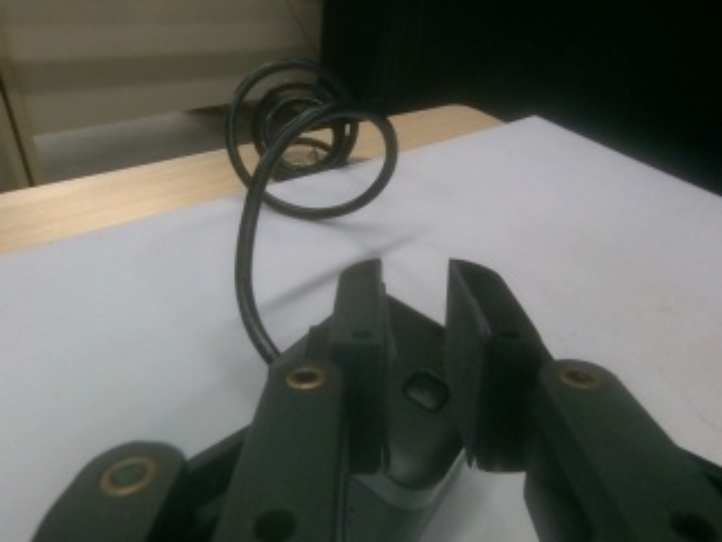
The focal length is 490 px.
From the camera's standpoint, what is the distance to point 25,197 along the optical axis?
0.328 metres

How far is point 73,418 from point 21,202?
0.674 feet

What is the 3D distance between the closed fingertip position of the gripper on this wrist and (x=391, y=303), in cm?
6.3

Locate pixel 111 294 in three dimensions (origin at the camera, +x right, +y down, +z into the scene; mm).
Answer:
(-120, 11, 238)

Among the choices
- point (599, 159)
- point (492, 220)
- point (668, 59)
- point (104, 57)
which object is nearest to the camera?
point (492, 220)

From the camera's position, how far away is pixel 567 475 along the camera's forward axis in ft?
0.196

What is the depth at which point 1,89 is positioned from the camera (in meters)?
1.141

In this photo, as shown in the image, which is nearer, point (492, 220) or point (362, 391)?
point (362, 391)

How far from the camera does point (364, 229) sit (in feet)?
1.029

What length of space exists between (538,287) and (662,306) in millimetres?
79

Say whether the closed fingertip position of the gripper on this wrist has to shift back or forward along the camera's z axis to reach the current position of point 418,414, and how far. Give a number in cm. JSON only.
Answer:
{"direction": "forward", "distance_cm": 2.6}

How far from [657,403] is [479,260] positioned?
12.2 centimetres

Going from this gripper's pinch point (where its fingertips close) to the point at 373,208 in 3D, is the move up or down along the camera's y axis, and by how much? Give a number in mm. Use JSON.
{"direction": "up", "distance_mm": 50}

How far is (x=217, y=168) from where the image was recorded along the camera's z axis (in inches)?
15.40

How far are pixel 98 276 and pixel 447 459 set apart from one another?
0.651ft

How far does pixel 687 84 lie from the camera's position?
639 millimetres

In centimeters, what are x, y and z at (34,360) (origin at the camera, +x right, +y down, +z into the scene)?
(-13.5, 3.7, 20.3)

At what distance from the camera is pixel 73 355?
8.19 inches

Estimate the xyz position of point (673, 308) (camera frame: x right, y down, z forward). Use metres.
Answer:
(0.191, 0.023, 0.295)

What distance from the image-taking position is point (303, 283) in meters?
0.265

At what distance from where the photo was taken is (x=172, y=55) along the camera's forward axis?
4.404ft

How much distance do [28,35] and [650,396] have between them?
4.575 ft

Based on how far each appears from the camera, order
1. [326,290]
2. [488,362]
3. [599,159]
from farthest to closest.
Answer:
[599,159] → [326,290] → [488,362]

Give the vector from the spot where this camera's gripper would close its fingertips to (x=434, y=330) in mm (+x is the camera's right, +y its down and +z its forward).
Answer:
(14, 13, 54)

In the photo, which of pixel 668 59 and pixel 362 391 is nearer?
pixel 362 391
